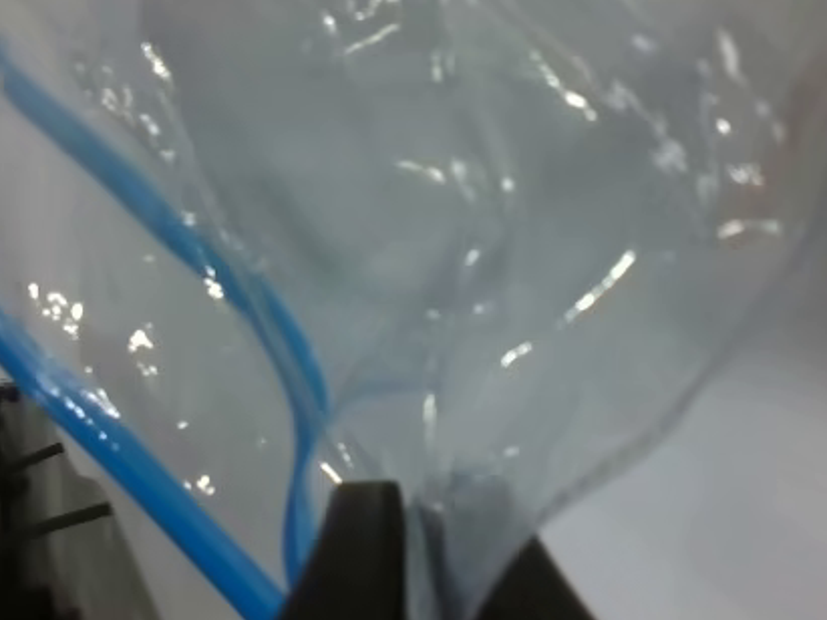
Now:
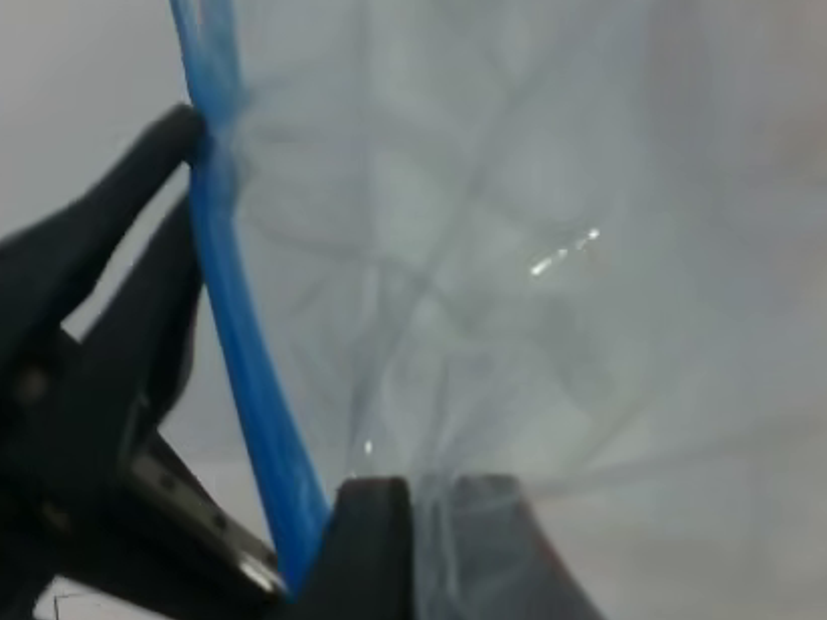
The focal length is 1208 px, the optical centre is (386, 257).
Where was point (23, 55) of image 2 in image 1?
out of view
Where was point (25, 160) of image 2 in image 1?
out of view
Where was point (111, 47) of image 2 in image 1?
out of view
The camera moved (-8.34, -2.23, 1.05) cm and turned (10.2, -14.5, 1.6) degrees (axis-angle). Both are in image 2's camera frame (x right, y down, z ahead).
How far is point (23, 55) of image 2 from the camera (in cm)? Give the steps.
Match in image 1: out of view, so can't triangulate
Depth by eye ≈ 85.0 cm
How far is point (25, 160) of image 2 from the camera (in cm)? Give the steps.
Match in image 1: out of view, so can't triangulate
Depth by eye ≈ 88.1 cm
